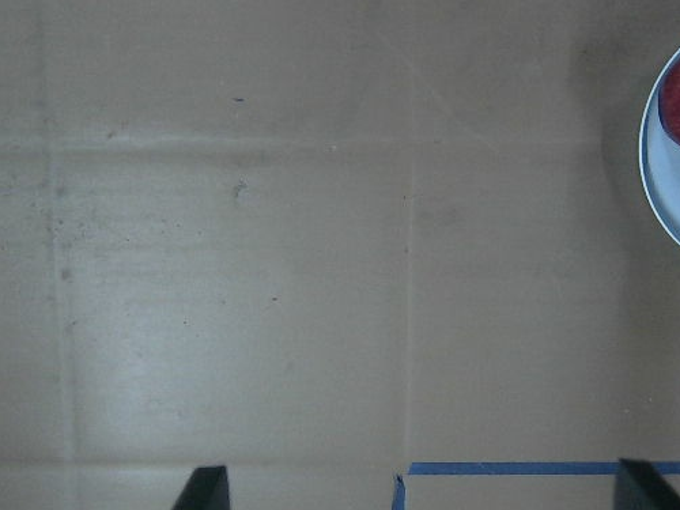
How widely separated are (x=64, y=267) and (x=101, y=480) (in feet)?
0.536

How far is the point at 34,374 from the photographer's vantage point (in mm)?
474

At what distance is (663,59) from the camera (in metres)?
0.424

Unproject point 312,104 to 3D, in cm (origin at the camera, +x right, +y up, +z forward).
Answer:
(-1.9, 10.5, 43.8)

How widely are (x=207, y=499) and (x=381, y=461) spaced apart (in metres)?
0.364

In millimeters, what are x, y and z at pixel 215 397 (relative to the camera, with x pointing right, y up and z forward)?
(-91, -105, 471)

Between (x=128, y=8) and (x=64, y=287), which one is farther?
(x=64, y=287)

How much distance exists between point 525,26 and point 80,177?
0.327 meters

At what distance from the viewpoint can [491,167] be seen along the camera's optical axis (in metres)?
0.440

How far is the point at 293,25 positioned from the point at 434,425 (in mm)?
305

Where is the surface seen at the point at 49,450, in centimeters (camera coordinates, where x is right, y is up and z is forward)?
(-21.6, -14.6, 48.2)

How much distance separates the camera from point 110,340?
18.42 inches

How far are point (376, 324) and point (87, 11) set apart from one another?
0.294 metres

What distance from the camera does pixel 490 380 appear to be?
46.2 centimetres

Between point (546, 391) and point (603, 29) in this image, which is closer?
point (603, 29)

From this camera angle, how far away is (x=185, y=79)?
0.439 meters

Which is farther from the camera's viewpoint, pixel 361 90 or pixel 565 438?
pixel 565 438

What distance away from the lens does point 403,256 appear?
17.77 inches

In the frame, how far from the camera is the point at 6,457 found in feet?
1.589

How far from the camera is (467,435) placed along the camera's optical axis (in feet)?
1.537

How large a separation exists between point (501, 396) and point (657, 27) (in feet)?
0.934
